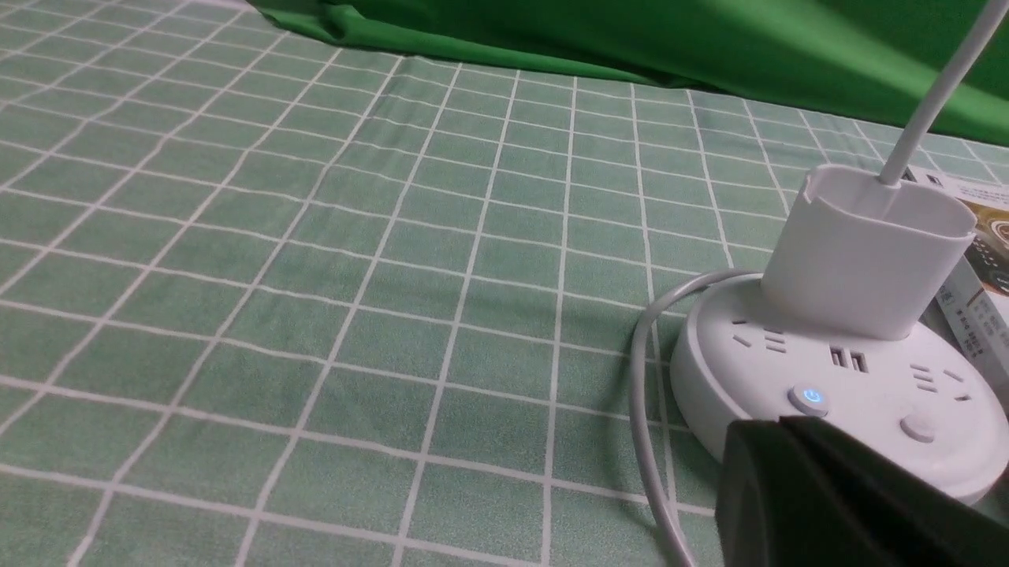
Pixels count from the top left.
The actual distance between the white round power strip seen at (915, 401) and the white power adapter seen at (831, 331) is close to 4.6 cm.
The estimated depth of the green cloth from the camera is 62.1 cm.
